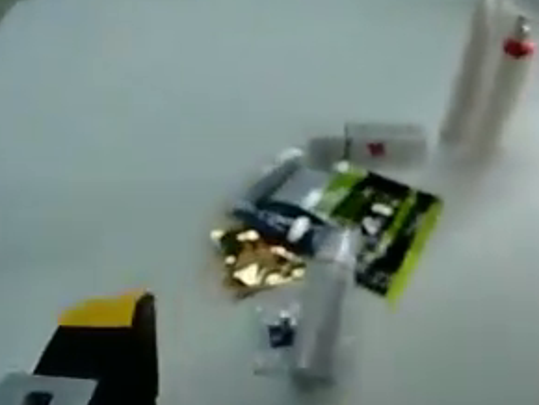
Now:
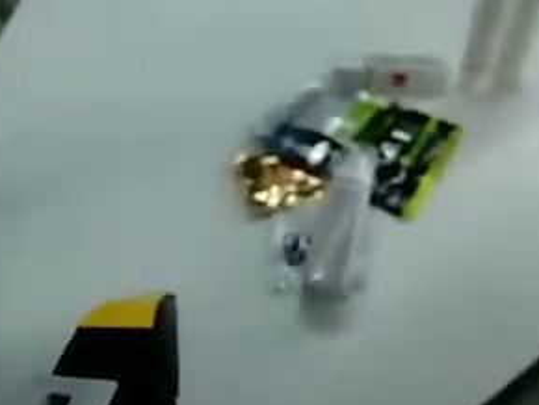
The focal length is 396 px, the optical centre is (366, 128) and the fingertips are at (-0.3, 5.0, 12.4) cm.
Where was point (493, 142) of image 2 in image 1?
[473, 211]
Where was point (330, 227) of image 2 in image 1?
[316, 312]
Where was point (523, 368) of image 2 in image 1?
out of view
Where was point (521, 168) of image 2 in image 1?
[501, 237]
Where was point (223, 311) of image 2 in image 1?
[205, 392]
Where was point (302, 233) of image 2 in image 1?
[284, 314]
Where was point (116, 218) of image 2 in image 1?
[89, 288]
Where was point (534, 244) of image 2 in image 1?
[517, 316]
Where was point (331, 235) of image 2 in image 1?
[317, 320]
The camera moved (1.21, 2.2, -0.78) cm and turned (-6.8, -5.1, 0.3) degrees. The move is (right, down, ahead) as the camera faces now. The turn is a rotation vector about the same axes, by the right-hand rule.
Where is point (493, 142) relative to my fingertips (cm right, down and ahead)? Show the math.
In image 1: (473, 211)
Lens distortion: too large to triangulate
Depth ≈ 35.4 cm
Right of the camera ≈ 11.8 cm
Down from the camera ≈ 1.3 cm
Offset = (right, down, depth) - fingertips = (11.8, 1.3, 35.4) - (-0.3, 5.0, 12.4) = (12.1, -3.7, 23.0) cm
Between the fingers? no
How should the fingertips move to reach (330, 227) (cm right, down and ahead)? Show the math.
In image 1: (316, 312)
Lens distortion: too large to triangulate
Depth ≈ 23.3 cm
Right of the camera ≈ -2.2 cm
Down from the camera ≈ 6.0 cm
Offset = (right, down, depth) - fingertips = (-2.2, 6.0, 23.3) - (-0.3, 5.0, 12.4) = (-1.9, 1.0, 10.9) cm
Between the fingers? no
